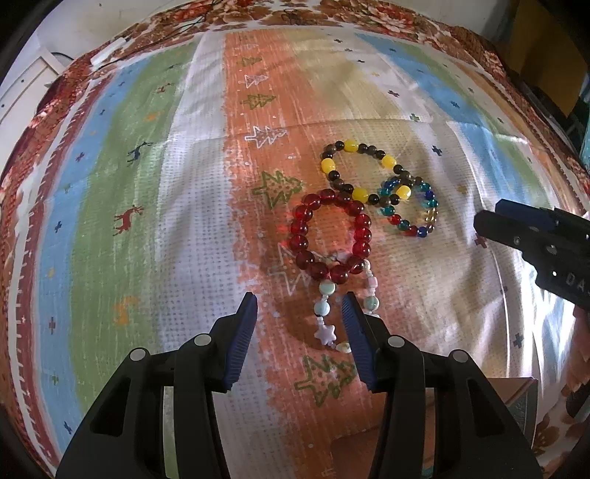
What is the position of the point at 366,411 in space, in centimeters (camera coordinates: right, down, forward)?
(4.7, 11.8, 12.1)

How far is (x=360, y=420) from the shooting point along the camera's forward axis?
118 mm

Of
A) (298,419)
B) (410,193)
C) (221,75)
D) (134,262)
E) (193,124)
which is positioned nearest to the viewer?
(298,419)

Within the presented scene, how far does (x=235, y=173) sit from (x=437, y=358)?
19.2 cm

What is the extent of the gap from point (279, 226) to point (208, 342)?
0.361ft

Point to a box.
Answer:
[524,398]

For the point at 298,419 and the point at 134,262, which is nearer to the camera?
the point at 298,419

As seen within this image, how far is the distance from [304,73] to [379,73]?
0.132 metres

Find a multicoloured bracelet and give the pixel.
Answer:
[413, 206]

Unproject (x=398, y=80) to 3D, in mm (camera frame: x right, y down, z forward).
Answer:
(164, -270, 276)

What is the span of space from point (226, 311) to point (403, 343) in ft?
0.367

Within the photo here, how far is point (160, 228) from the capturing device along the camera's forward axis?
15.8 centimetres

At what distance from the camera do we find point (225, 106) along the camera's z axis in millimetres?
224

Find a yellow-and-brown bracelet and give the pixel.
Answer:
(360, 170)

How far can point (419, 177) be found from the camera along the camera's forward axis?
7.59 inches

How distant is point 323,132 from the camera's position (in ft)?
0.693

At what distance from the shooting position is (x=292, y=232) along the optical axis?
6.59 inches

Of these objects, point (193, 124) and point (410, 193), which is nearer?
point (410, 193)

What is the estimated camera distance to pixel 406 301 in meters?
0.153

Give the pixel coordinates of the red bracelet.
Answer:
[332, 236]

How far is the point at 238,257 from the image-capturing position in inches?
6.18
